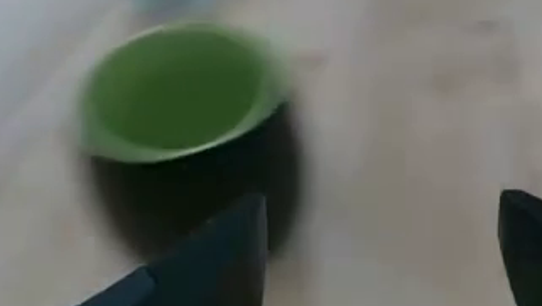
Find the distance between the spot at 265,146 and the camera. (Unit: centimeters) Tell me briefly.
Approximately 21.6 cm.

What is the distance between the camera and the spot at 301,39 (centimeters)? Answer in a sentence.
The camera is 41.7 cm from the spot at 301,39.

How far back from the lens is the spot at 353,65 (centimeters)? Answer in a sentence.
Its depth is about 39.2 cm.

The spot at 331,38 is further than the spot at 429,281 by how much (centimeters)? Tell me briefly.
Something like 14.4 cm.

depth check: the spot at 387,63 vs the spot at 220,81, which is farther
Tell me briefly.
Farther: the spot at 387,63

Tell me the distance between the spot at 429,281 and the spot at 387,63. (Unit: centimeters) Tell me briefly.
About 17.6 cm.

